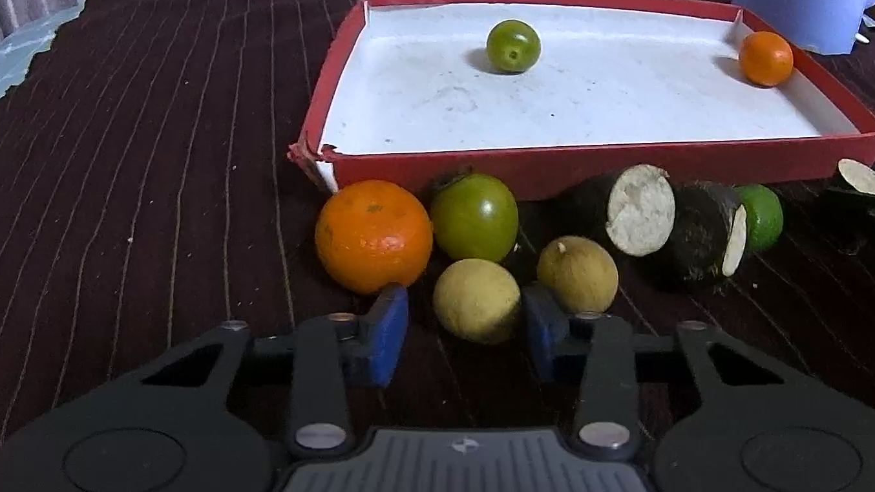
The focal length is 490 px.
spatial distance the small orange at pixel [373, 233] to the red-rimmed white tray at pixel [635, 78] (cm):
21
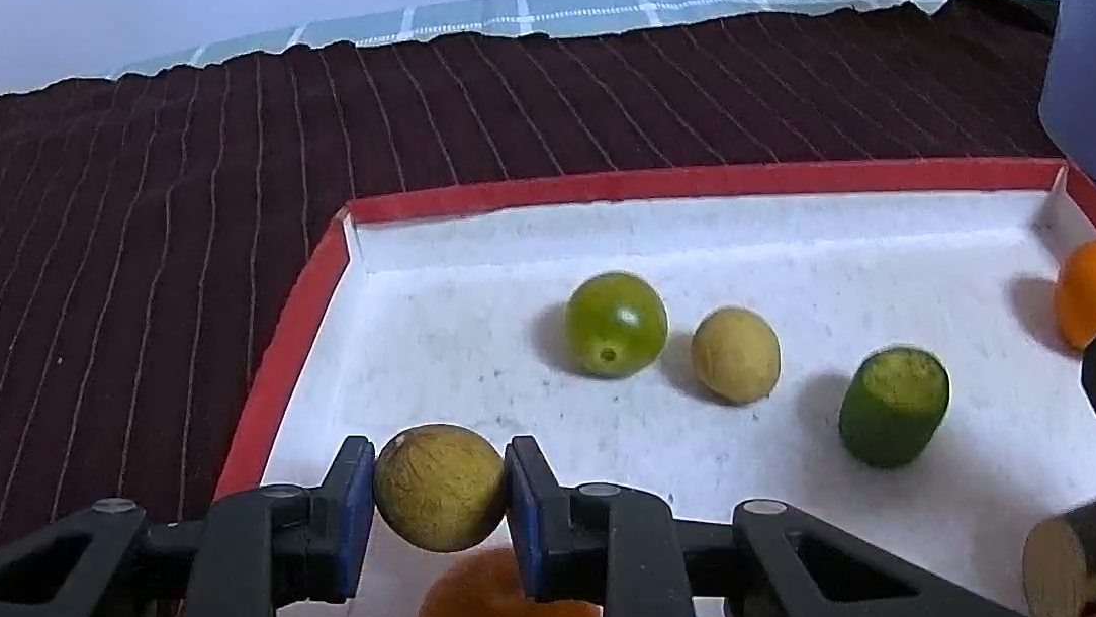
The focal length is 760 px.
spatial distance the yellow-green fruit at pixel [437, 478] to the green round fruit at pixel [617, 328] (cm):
12
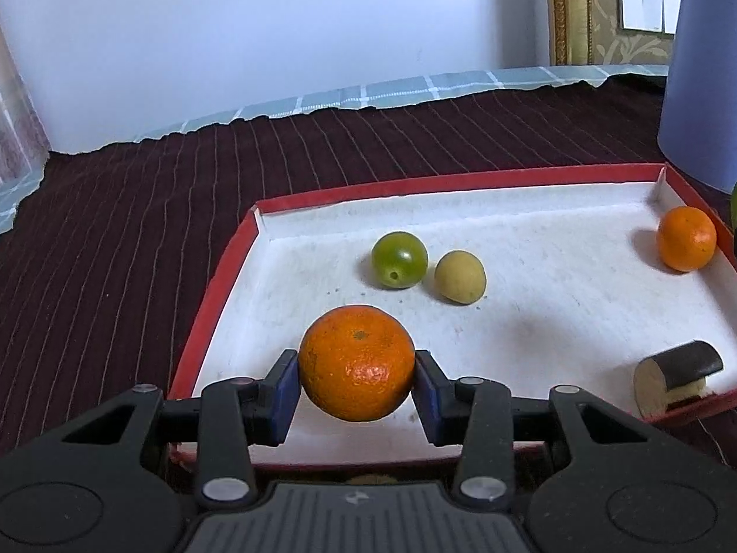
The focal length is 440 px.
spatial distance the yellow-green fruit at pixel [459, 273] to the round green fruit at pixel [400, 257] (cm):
3
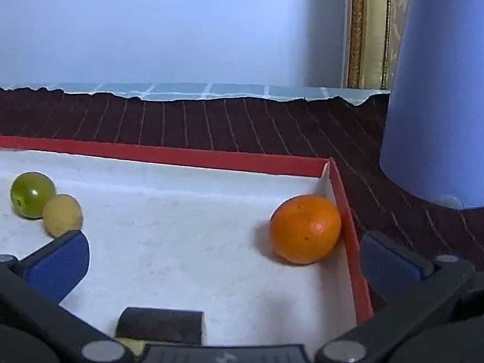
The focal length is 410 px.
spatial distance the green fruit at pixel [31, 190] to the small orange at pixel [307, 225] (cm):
19
